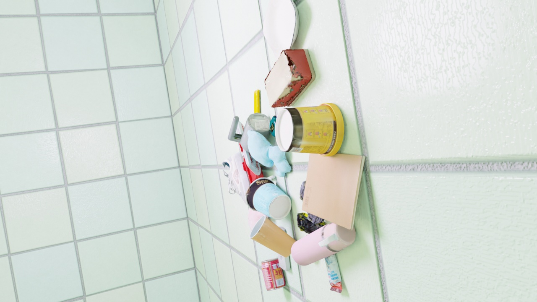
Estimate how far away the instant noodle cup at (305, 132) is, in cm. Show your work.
Opposite edges: (275, 129), (344, 129)
Physical size ≈ 15.0 cm
Size in pixels = 344 - 275 = 69 px
Focal length ≈ 380 px
Distance = focal length × physical size / size in pixels = 380 × 15.0 / 69 = 82.6 cm
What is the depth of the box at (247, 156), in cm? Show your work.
Opposite edges: (238, 122), (257, 178)
Physical size ≈ 20.0 cm
Size in pixels = √((257 - 238)² + (178 - 122)²) = 59 px
Distance = focal length × physical size / size in pixels = 380 × 20.0 / 59 = 128.8 cm
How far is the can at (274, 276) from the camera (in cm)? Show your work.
Opposite edges: (270, 260), (276, 289)
Physical size ≈ 9.8 cm
Size in pixels = √((276 - 270)² + (289 - 260)²) = 30 px
Distance = focal length × physical size / size in pixels = 380 × 9.8 / 30 = 124.1 cm
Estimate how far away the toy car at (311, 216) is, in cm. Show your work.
Opposite edges: (301, 184), (320, 223)
Physical size ≈ 10.9 cm
Size in pixels = √((320 - 301)² + (223 - 184)²) = 43 px
Distance = focal length × physical size / size in pixels = 380 × 10.9 / 43 = 96.3 cm
